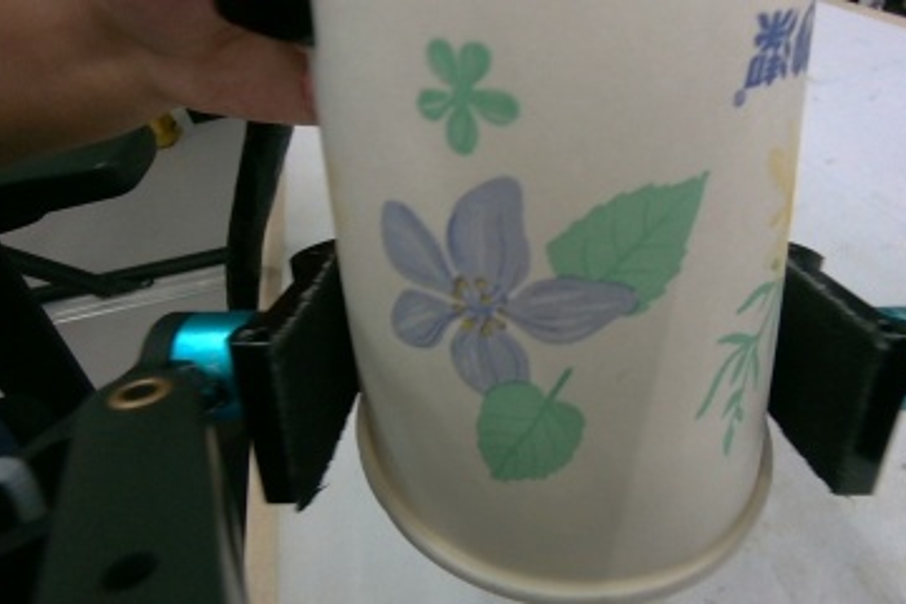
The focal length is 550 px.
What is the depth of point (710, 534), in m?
0.08
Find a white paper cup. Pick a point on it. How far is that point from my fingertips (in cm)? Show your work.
Where the fingertips would meet: pixel (548, 333), depth ≈ 11.2 cm
White paper cup: pixel (562, 132), depth ≈ 5.7 cm
Forward = object depth − fingertip depth = 5.7 − 11.2 = -5.5 cm
Right of the fingertips ≈ -0.3 cm
Down from the fingertips ≈ -2.4 cm
Distance = √(forward² + right² + down²) = √((-5.5)² + (-0.3)² + (-2.4)²) = 6.0 cm
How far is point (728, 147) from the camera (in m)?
0.06
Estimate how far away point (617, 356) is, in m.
0.07
